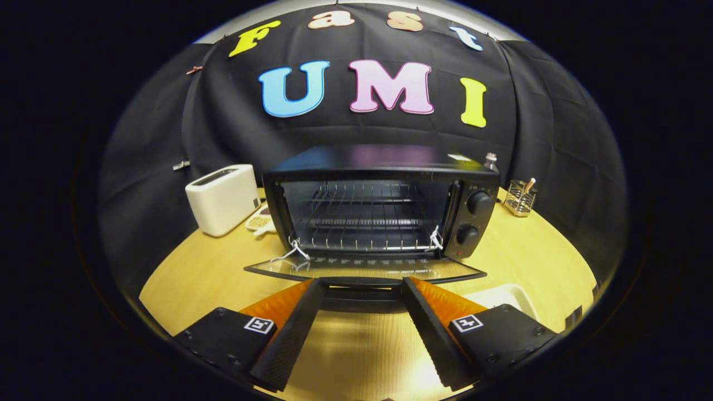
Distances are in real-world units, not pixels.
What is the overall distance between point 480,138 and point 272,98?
0.973m

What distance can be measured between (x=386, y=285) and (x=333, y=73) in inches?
31.96

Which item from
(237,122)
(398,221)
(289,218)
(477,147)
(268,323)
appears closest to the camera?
(268,323)

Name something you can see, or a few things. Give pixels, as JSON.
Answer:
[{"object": "toaster oven", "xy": [379, 206]}]

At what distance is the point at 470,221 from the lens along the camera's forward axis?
246 millimetres

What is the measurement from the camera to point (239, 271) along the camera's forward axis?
28.4cm

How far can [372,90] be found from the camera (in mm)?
585

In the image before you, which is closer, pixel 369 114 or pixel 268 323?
pixel 268 323

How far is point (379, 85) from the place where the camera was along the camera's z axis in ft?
1.880

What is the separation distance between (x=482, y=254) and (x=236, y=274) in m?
0.502

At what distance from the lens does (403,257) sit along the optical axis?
11.79 inches

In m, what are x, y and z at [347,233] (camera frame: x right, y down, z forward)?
(-0.027, 0.057, 0.345)

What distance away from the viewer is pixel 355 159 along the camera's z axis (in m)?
0.248

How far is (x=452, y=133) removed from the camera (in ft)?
2.243

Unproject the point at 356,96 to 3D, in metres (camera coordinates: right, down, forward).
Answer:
(-0.023, -0.504, 0.595)

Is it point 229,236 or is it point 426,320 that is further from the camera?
point 229,236

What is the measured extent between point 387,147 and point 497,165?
2.689 feet

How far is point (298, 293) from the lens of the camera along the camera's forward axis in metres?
0.114
